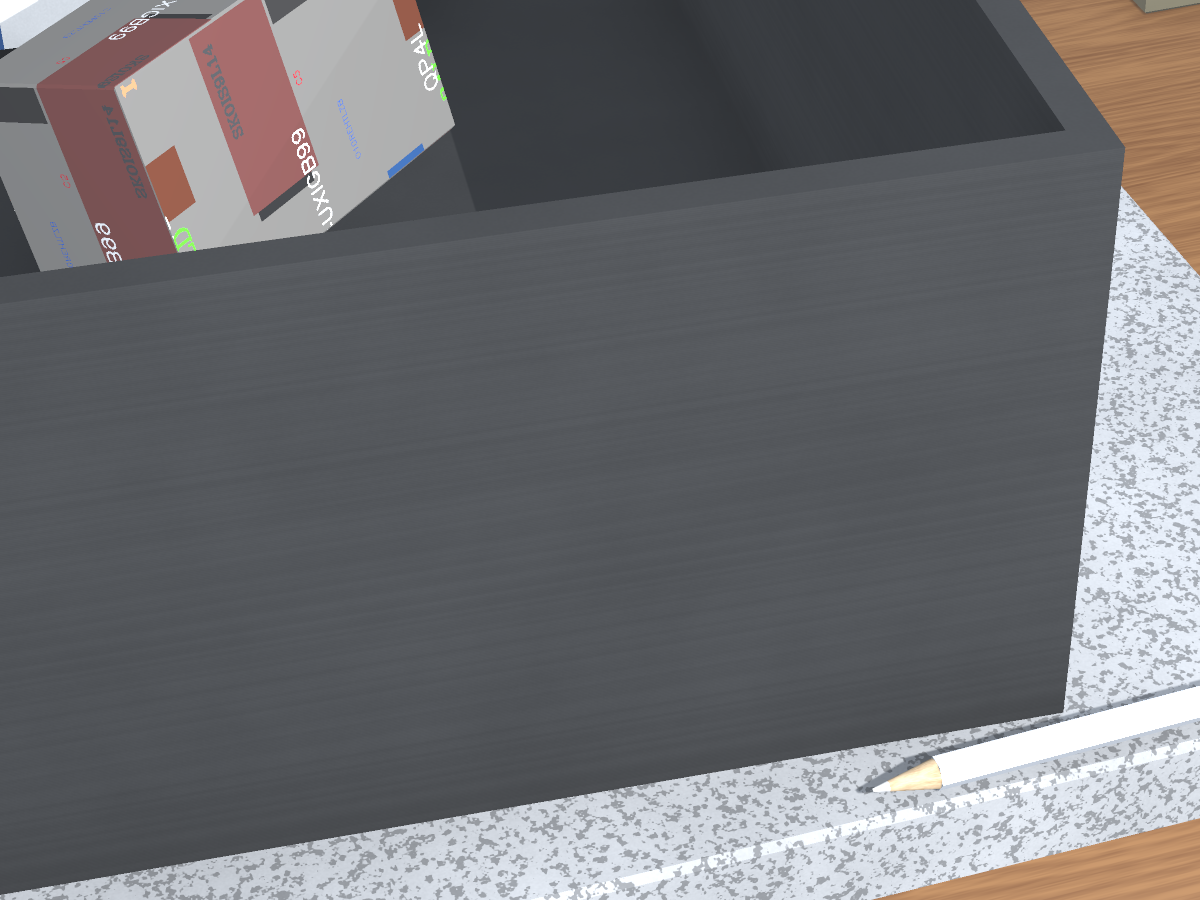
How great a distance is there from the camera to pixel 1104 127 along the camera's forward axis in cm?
56.8

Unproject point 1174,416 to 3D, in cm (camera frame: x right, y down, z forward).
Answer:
(17.1, -1.0, 76.3)

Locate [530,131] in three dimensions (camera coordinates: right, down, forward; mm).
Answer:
(-24, -111, 898)

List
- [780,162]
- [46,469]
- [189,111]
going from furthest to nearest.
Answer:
[780,162] > [189,111] > [46,469]

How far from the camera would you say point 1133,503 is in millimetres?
731

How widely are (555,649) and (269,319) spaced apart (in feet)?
0.396

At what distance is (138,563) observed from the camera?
57.4 centimetres

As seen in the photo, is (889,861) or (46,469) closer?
(46,469)

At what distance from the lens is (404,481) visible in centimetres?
57.5

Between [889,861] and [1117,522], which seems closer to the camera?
[889,861]

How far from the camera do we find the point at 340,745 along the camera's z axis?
620 millimetres

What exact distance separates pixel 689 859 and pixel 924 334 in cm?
14.5

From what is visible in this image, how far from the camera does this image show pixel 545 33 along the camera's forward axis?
0.954 meters

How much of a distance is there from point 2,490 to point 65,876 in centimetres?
12.0

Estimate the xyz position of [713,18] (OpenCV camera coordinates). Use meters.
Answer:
(0.040, -0.153, 0.912)

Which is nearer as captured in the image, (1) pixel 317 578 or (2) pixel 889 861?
(1) pixel 317 578

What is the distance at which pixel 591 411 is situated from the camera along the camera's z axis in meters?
0.574

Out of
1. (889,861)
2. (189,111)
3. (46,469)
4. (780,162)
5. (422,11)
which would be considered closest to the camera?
(46,469)

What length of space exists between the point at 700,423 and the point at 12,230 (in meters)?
0.358

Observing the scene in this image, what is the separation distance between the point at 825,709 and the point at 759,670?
24mm

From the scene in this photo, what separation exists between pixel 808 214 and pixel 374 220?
1.069 feet

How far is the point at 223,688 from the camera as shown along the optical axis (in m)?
0.601

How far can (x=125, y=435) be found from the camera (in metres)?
0.552
